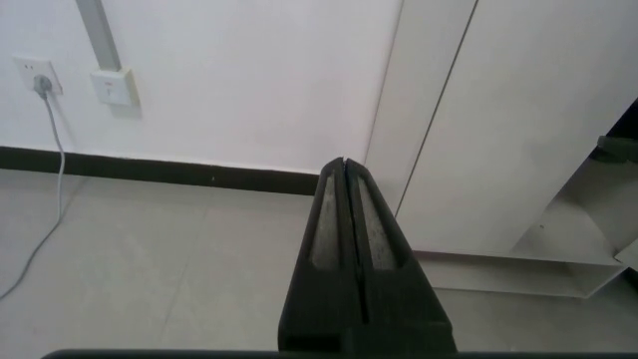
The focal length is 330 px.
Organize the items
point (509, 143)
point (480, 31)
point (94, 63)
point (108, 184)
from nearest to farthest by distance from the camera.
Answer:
point (480, 31), point (509, 143), point (94, 63), point (108, 184)

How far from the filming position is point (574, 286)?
2.455ft

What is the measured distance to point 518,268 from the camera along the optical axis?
2.504 ft

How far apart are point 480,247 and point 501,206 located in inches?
4.51

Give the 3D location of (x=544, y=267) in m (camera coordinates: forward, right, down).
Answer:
(0.770, 0.551, 0.205)

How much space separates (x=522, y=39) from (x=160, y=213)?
74.3 cm

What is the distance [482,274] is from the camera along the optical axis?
73.9 cm

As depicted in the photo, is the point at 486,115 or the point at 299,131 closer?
the point at 486,115

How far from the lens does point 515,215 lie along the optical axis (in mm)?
550

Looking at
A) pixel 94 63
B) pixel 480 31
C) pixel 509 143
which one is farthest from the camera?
pixel 94 63

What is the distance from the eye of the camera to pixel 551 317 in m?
0.70

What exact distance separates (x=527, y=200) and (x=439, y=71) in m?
0.30

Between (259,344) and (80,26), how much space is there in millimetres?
659

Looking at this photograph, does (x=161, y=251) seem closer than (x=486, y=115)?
No

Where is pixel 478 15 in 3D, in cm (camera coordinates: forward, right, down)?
(33.7, 17.0, -17.6)

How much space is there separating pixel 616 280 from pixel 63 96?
4.380 ft

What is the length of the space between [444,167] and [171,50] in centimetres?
53.7

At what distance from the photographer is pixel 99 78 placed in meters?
0.62

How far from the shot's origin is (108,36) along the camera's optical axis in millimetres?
594

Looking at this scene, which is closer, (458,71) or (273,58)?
(458,71)

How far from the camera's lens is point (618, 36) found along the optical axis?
0.35 metres

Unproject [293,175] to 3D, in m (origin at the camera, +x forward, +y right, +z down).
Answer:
(0.799, -0.057, -0.019)

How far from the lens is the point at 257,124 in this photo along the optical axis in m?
0.72
